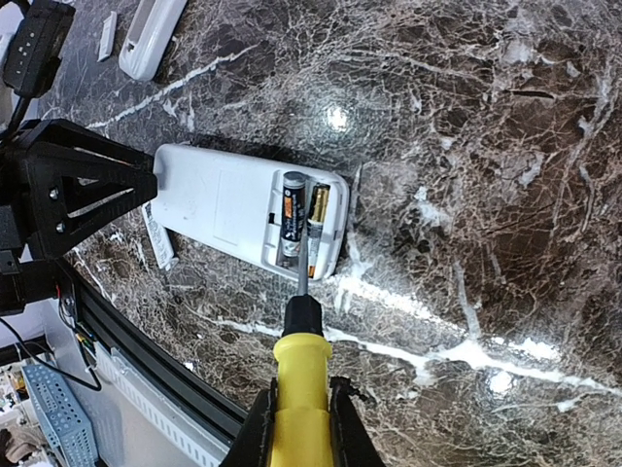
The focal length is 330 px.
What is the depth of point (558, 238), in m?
0.106
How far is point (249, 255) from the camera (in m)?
0.168
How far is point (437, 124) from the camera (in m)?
0.127
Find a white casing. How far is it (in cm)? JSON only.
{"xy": [219, 197], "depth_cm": 17.4}
